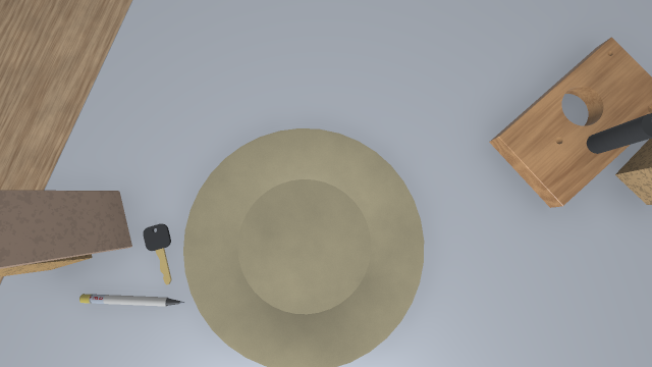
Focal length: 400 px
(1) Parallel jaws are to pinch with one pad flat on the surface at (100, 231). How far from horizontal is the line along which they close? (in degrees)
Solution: 19°
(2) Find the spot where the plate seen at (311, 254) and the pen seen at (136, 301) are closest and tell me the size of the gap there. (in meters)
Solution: 0.015 m
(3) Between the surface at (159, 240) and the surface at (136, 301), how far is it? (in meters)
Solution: 0.053 m
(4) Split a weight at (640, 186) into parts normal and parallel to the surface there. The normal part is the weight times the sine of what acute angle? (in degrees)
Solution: 0°
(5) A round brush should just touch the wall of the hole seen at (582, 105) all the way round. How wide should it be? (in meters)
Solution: 0.036 m
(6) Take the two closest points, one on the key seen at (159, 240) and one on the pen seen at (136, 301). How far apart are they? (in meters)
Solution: 0.010 m
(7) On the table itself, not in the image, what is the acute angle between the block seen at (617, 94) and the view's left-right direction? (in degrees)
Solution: 41°
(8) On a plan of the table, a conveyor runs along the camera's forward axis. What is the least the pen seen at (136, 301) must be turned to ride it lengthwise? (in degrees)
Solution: 88°
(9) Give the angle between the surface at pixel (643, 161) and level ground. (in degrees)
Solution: 90°
